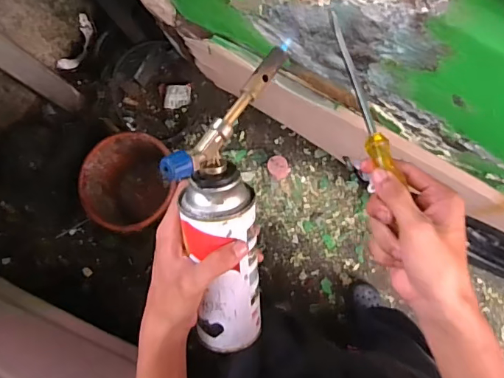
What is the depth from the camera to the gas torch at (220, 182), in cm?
40.9
